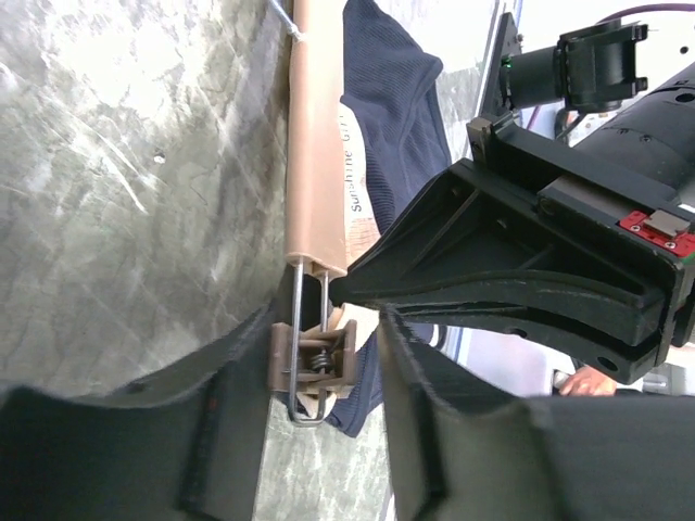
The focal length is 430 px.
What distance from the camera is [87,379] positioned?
5.77 inches

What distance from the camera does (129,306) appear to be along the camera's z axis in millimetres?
158

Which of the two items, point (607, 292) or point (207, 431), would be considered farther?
point (607, 292)

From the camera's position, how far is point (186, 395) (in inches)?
2.78

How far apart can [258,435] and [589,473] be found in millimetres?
99

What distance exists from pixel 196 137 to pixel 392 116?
6.29 inches

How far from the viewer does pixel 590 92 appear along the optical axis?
1.439ft

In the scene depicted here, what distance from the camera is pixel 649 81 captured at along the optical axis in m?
0.406

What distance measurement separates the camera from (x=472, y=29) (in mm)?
453

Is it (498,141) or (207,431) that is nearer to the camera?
(207,431)

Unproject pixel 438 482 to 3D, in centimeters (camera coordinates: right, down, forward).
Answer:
(1.3, 3.1, 6.1)

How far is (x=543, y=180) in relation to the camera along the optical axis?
0.159 meters

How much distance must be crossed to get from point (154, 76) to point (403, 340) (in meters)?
0.142

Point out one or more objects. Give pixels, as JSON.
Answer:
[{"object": "light-wood hanger", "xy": [320, 141]}]

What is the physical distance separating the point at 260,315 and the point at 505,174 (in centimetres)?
11.5

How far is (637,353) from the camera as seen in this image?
13.7cm

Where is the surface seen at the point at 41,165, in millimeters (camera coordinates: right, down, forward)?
(-98, -31, 135)

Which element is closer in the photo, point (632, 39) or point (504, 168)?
point (504, 168)
